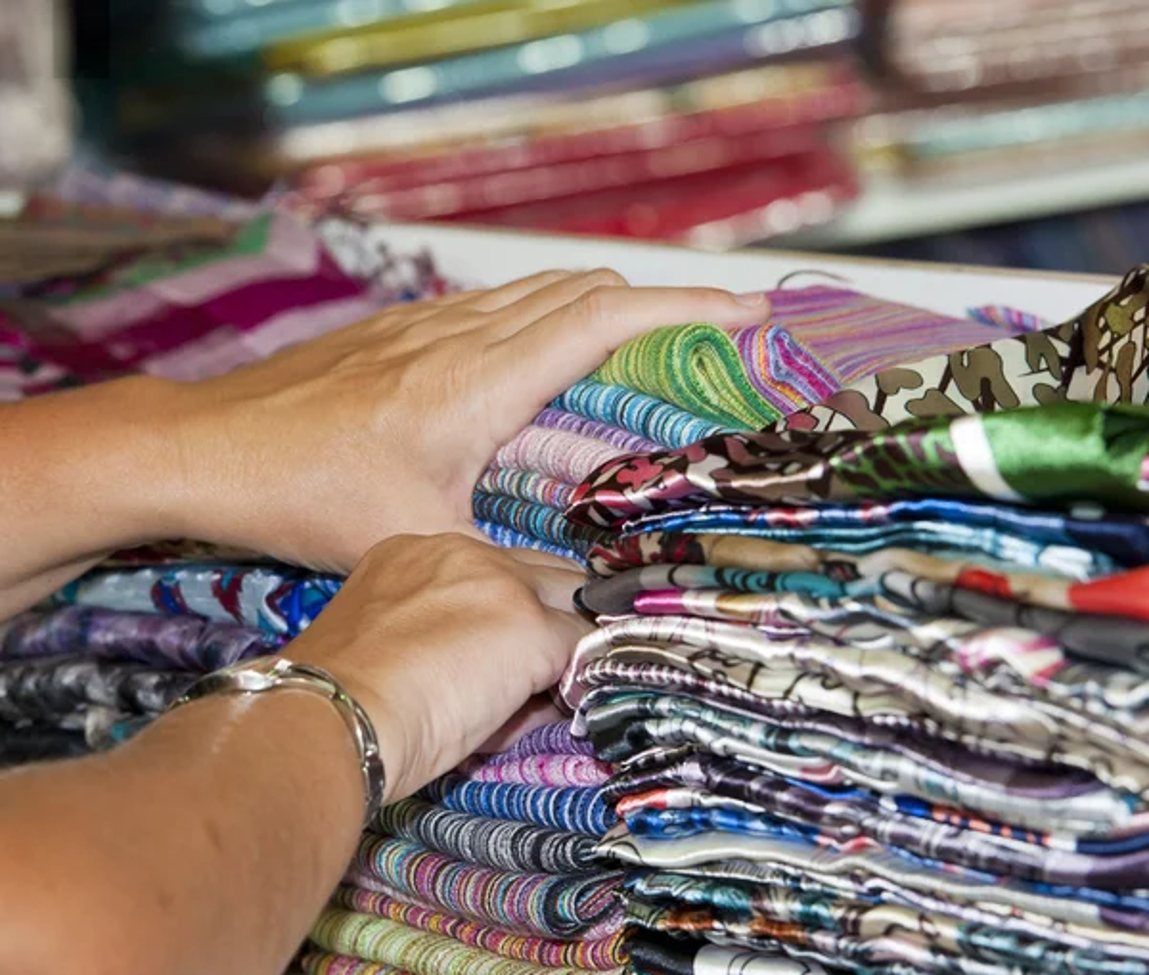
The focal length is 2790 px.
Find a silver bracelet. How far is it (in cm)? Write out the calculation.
Pixel: (303, 682)
Edges: (225, 667), (385, 772)
Apparent size = sqrt((385 - 225)^2 + (772 - 667)^2) = 191 px
True size ≈ 5.8 cm
Depth = focal length * true size / apparent size = 2790 * 5.8 / 191 = 84.7 cm
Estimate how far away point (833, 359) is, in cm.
94.8
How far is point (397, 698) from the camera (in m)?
0.85
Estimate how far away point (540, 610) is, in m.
0.91
